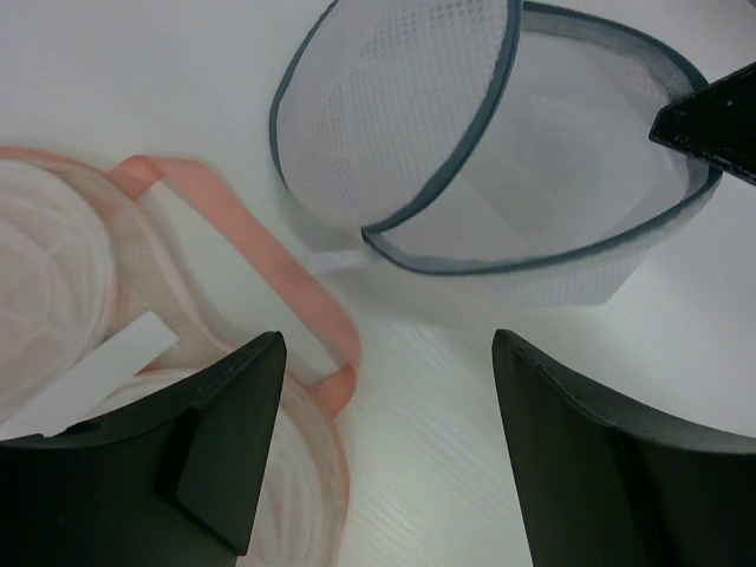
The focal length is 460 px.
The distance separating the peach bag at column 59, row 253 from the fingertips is 8 inches.
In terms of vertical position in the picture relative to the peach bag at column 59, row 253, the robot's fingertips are further down.
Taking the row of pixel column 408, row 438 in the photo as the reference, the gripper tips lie above it.
